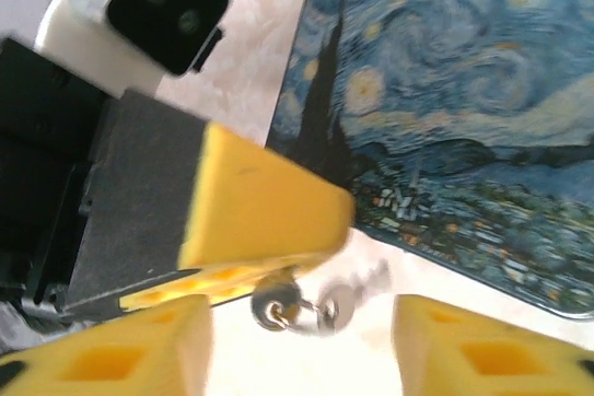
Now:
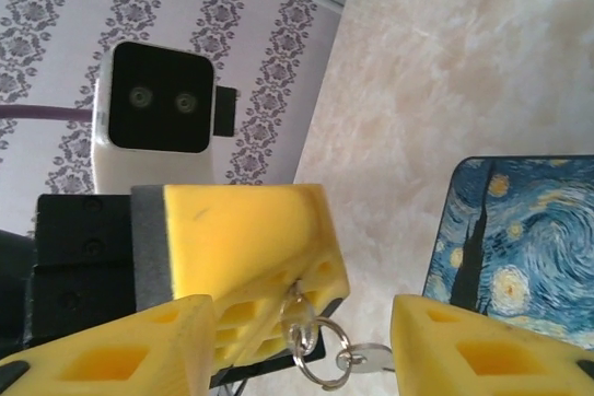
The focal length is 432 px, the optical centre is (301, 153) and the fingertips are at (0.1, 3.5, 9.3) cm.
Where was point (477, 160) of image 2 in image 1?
out of view
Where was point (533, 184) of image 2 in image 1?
out of view
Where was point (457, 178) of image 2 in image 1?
out of view
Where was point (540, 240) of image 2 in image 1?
[397, 35]
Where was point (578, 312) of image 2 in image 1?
[427, 96]
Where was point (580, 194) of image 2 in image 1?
out of view
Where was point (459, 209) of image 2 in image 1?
[315, 20]
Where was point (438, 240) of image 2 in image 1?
[291, 58]
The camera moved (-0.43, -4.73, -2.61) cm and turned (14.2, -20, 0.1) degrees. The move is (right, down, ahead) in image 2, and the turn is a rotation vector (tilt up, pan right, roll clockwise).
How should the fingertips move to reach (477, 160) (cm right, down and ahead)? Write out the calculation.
Same point in image 1: out of view, so can't triangulate
Depth ~ 25.2 cm
Right of the camera = (x - centre x) * depth / focal length = (477 - 301) * 25.2 / 432 = 10.3 cm
Down from the camera = (y - centre y) * depth / focal length = (160 - 153) * 25.2 / 432 = 0.4 cm
Offset = (right, down, depth) - fingertips = (10.3, 0.4, 25.2) - (0.1, 3.5, 9.3) = (10.2, -3.1, 15.9) cm
If I closed now, would that point be between the fingertips? no
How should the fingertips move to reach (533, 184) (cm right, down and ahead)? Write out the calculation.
Same point in image 1: out of view, so can't triangulate
Depth ~ 21.2 cm
Right of the camera = (x - centre x) * depth / focal length = (533 - 301) * 21.2 / 432 = 11.4 cm
Down from the camera = (y - centre y) * depth / focal length = (184 - 153) * 21.2 / 432 = 1.5 cm
Offset = (right, down, depth) - fingertips = (11.4, 1.5, 21.2) - (0.1, 3.5, 9.3) = (11.3, -2.0, 11.9) cm
If I closed now, would that point be between the fingertips? no
